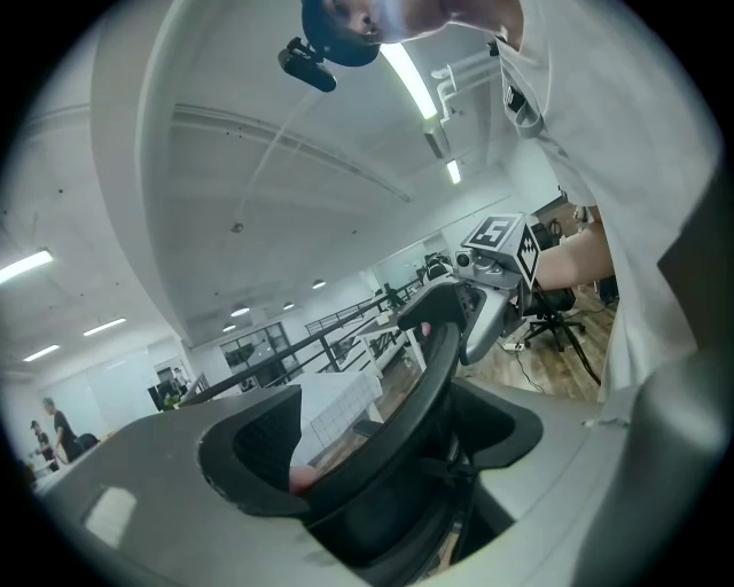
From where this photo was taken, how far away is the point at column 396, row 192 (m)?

About 4.079 metres.

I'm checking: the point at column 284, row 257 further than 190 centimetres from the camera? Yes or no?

Yes.

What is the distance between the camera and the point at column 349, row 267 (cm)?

That's 611.2 centimetres.

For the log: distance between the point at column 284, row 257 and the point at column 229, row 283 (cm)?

Estimated: 182.3 centimetres.

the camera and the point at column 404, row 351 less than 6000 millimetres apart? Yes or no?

Yes.

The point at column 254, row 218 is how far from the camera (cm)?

285.4 centimetres or so.

